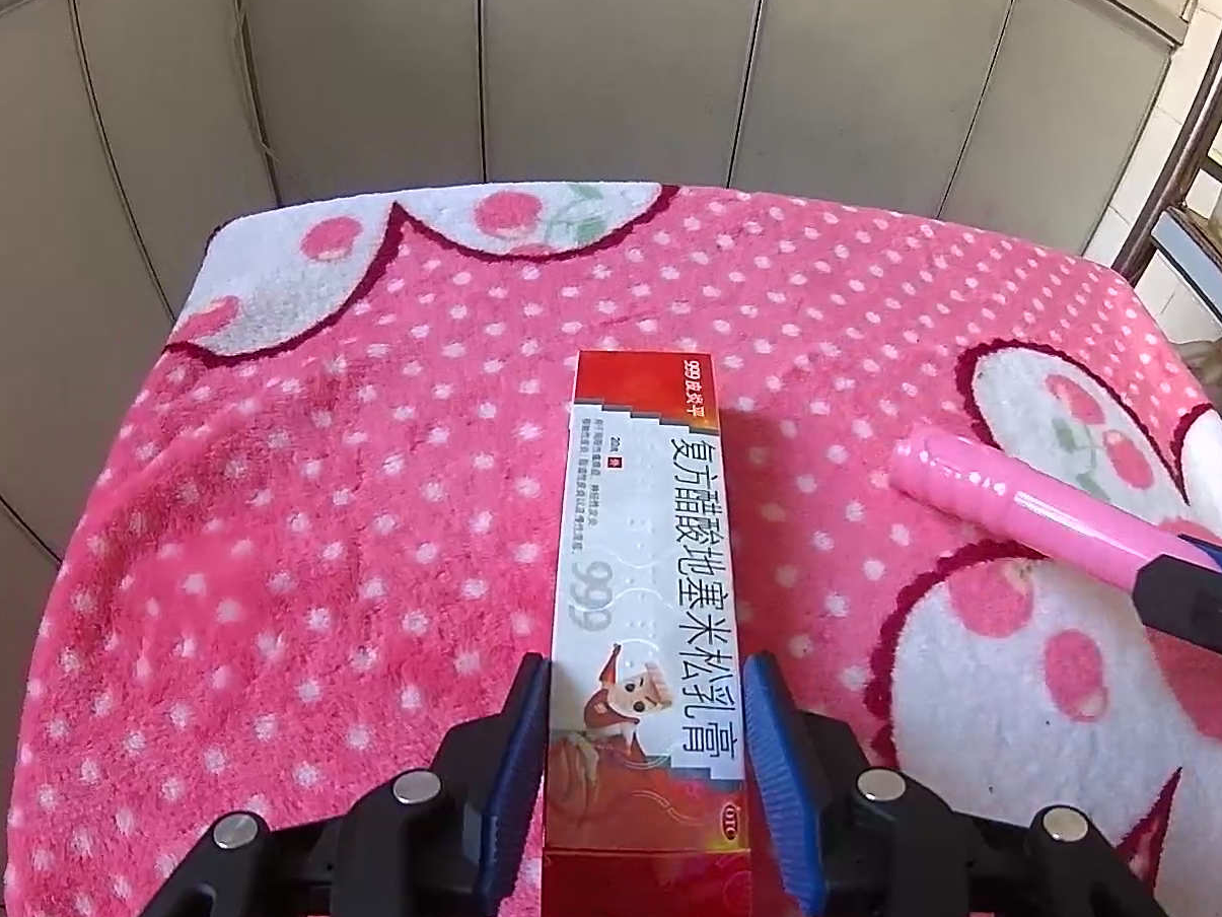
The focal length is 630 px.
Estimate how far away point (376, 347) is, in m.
0.202
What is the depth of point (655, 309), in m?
0.230
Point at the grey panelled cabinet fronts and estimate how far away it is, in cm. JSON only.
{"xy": [615, 28], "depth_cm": 69.4}
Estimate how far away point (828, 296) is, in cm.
24.9
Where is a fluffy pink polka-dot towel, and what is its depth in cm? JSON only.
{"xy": [373, 474], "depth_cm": 17.6}
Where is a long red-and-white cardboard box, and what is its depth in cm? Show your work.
Location: (645, 594)
Edges: (552, 657), (737, 657)
Size in the image = 737 − 552 = 185 px
Real size ≈ 3.9 cm
Distance from the camera = focal length × real size ÷ size in the image = 630 × 3.9 ÷ 185 = 13.3 cm
